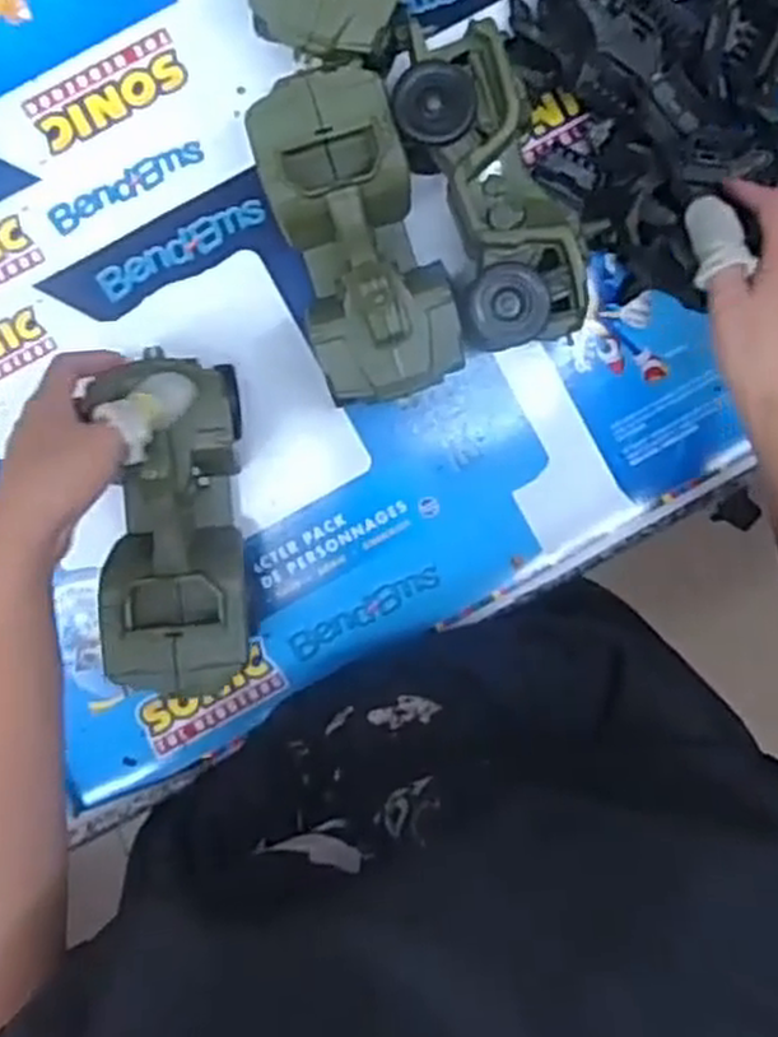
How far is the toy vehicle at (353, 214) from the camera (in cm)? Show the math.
Opposite edges: (308, 69), (409, 395)
Physical size: about 19.2 cm
Size in the image = sqrt((409 - 308)^2 + (395 - 69)^2) = 341 px
Focal length: about 970 px
Distance = focal length * physical size / size in the image = 970 * 19.2 / 341 = 54.6 cm
